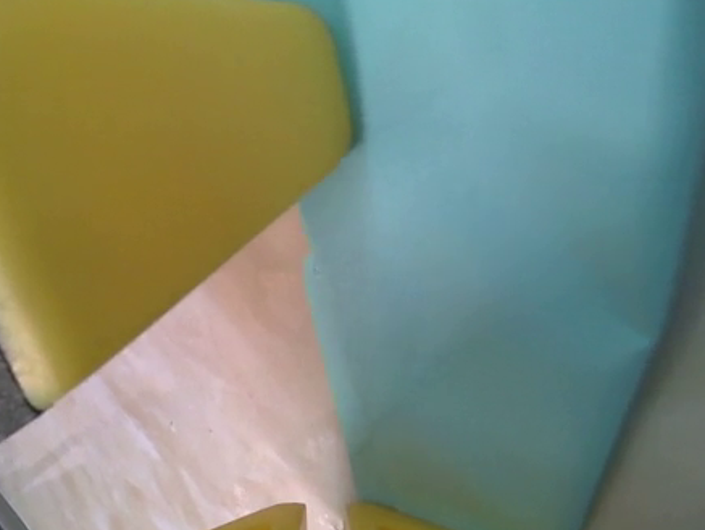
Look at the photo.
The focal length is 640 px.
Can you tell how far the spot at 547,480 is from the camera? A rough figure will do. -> In camera coordinates, the spot at 547,480 has a depth of 0.07 metres.
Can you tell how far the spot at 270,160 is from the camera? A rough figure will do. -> In camera coordinates, the spot at 270,160 has a depth of 0.06 metres.
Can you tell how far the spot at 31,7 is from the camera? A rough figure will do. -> In camera coordinates, the spot at 31,7 has a depth of 0.04 metres.
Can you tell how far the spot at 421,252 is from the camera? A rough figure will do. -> In camera coordinates, the spot at 421,252 has a depth of 0.07 metres.
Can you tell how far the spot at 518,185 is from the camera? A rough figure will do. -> In camera coordinates, the spot at 518,185 has a depth of 0.06 metres.
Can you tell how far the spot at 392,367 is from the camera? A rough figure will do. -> In camera coordinates, the spot at 392,367 has a depth of 0.08 metres.
